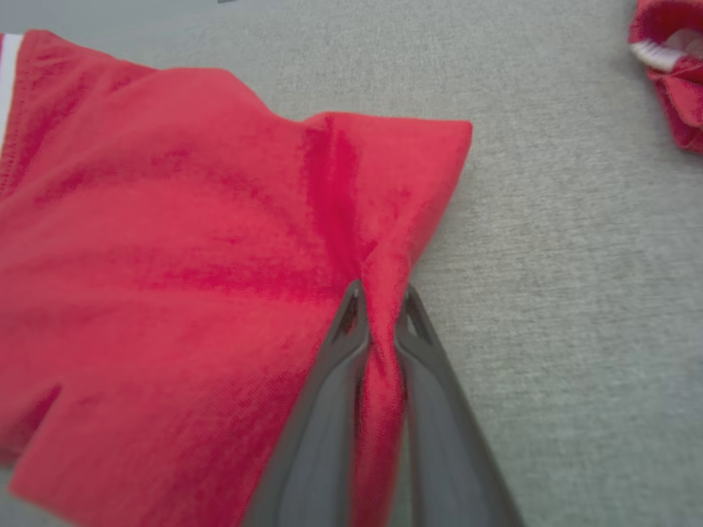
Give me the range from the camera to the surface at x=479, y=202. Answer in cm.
12.1 centimetres.

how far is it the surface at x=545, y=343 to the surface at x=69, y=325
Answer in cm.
12.9 centimetres.

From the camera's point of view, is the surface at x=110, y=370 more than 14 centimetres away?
No.

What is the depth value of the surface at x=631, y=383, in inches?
3.4 inches.

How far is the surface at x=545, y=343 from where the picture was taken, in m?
0.095 metres.

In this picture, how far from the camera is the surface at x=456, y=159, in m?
0.107 metres.

